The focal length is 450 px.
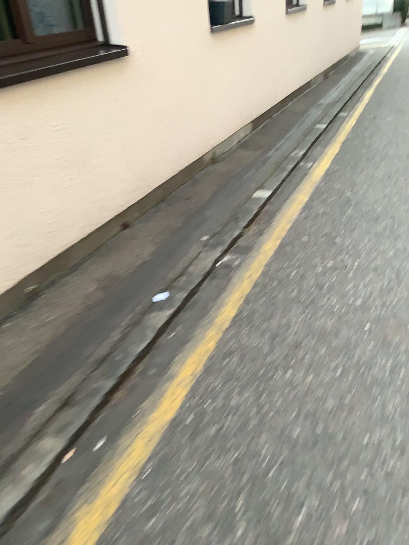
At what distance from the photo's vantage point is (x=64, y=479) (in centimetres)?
143

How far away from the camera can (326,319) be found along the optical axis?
2043 mm

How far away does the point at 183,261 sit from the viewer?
2.62m

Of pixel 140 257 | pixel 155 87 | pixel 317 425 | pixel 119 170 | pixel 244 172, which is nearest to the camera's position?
pixel 317 425

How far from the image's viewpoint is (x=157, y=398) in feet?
5.65

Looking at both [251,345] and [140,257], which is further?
[140,257]

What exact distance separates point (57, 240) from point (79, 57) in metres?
0.98

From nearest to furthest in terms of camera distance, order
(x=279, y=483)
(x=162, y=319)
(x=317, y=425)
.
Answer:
(x=279, y=483)
(x=317, y=425)
(x=162, y=319)

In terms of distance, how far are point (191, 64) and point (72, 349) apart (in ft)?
8.66

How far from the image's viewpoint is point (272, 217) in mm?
3188

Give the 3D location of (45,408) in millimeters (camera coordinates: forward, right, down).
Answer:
(1676, -588, 527)

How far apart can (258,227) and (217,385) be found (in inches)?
59.2

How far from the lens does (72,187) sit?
8.23 feet

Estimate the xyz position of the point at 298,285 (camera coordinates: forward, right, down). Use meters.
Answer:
(2.33, 0.49, 0.10)

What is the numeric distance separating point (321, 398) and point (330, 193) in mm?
2197

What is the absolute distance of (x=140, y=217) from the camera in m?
3.19

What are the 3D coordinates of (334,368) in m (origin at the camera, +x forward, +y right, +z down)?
(1.76, 0.51, 0.40)

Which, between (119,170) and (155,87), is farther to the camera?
(155,87)

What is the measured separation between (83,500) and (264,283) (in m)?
1.38

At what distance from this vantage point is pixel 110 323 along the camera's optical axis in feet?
6.93

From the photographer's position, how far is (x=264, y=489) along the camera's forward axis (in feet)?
4.39

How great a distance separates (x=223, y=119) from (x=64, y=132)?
7.87 feet
